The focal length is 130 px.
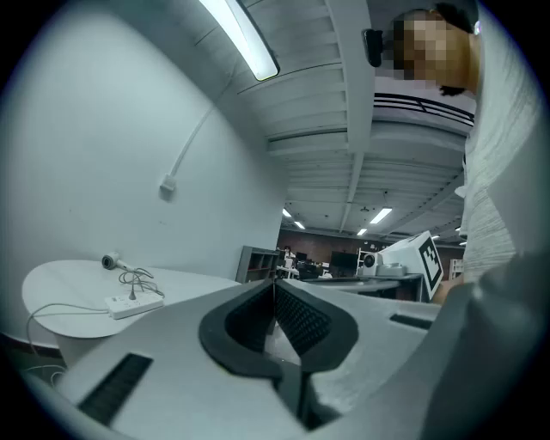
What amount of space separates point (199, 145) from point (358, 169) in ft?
6.854

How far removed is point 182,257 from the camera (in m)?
0.865

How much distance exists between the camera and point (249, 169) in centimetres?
151.5

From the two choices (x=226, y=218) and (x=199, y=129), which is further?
(x=226, y=218)

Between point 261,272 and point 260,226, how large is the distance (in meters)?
0.679

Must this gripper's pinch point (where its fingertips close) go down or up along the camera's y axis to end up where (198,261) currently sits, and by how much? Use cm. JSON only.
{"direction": "down", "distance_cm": 31.9}

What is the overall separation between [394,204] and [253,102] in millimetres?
3743

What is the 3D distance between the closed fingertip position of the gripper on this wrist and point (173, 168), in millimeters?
1042

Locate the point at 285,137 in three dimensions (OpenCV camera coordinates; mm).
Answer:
(158, -1184, 1714)

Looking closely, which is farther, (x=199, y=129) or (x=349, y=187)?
(x=349, y=187)

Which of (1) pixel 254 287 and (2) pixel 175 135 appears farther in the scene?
(2) pixel 175 135

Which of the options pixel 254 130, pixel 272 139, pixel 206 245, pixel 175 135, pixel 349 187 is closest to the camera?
pixel 175 135

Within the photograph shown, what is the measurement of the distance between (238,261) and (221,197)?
2.612ft

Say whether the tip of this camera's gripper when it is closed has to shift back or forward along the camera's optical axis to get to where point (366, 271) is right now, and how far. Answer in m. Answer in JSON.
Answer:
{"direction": "forward", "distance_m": 0.043}

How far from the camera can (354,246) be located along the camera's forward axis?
4102 millimetres

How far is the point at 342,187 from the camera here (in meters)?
2.705

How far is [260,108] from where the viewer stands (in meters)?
1.299

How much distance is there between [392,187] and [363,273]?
10.371 ft

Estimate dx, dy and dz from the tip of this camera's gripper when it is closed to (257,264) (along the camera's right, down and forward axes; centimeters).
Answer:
(-24.3, 55.9, 156.6)

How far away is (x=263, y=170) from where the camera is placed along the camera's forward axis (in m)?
1.791

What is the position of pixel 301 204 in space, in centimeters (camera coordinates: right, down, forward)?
(77.4, -43.2, 375.8)

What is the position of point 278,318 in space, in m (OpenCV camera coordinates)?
(0.003, 0.086, 0.095)

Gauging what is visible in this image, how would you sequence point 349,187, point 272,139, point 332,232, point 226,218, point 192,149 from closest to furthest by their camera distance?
1. point 192,149
2. point 226,218
3. point 272,139
4. point 349,187
5. point 332,232

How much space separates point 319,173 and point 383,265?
2613 mm

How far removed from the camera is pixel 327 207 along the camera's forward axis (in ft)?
11.817

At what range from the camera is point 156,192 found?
0.666 meters

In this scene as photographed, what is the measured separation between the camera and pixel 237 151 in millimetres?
1289
